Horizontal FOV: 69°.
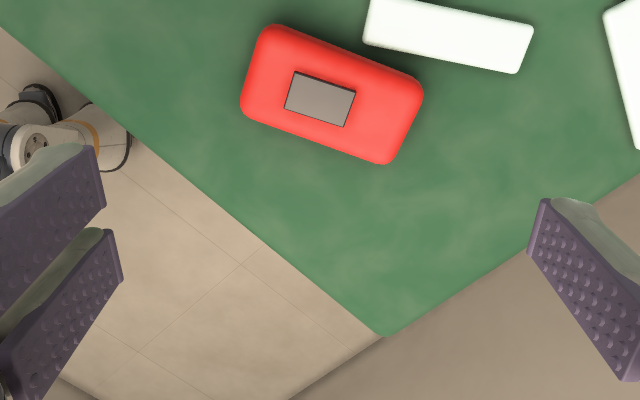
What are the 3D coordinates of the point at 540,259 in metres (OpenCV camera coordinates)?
(0.061, 0.016, 0.128)

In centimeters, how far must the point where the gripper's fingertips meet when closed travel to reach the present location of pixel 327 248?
21.1

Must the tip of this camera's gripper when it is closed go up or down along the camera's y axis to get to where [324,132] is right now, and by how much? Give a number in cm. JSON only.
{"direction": "up", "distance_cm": 4.5}

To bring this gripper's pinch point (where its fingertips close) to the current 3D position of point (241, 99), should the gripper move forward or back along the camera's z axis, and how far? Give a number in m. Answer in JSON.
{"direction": "forward", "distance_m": 0.132}

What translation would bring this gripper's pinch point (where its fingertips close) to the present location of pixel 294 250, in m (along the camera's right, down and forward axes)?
(-0.019, 0.032, 0.210)

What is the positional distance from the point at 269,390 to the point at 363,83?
1501 mm

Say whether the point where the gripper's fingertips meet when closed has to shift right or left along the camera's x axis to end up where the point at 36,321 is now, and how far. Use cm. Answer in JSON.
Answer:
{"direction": "left", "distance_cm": 6.2}

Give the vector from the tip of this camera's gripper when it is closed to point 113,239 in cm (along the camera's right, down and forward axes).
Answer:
(-6.0, 0.6, 0.1)

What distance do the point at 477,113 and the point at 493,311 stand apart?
101.8cm

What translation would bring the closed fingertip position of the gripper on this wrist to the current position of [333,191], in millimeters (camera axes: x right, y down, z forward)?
(9, -12, 186)

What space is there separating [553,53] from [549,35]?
1.1 centimetres

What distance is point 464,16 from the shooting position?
0.257 m

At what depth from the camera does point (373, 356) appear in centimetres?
141.0

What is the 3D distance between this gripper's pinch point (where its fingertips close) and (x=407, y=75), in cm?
16.3

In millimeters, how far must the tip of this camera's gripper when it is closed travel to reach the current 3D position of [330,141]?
145

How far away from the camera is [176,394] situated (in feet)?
5.179

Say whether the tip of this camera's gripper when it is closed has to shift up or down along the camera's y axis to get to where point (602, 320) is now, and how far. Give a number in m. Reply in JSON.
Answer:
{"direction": "down", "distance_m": 0.020}

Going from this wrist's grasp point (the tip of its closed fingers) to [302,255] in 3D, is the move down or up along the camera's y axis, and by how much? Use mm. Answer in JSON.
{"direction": "down", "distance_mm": 36}

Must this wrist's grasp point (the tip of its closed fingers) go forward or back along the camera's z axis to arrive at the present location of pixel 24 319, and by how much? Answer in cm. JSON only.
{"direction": "back", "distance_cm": 3.2}

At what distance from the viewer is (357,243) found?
33.9 centimetres
